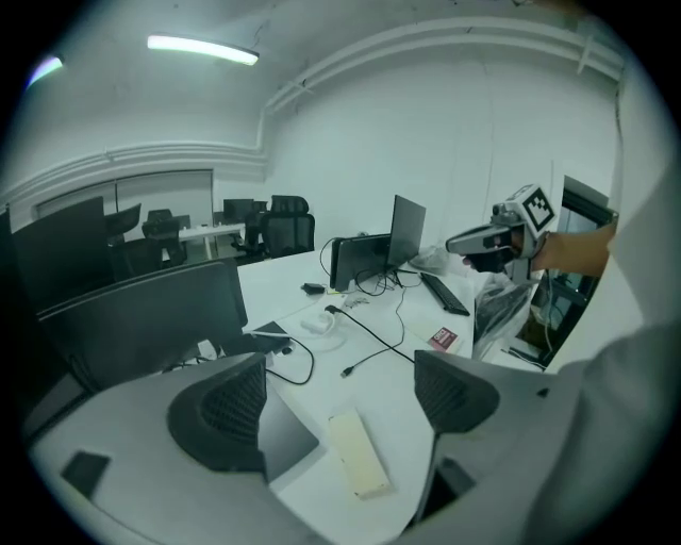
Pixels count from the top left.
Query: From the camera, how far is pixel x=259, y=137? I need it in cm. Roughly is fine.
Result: Its depth is about 198 cm.
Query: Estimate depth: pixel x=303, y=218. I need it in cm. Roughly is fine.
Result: About 138 cm from the camera.
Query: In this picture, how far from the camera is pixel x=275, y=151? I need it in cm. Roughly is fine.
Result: Estimated at 247 cm.
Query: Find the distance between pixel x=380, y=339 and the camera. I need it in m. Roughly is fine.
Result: 0.49 m from the camera.
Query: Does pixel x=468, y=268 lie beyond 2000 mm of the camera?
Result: No.
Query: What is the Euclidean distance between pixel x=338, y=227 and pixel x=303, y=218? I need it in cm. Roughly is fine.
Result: They're about 71 cm apart.
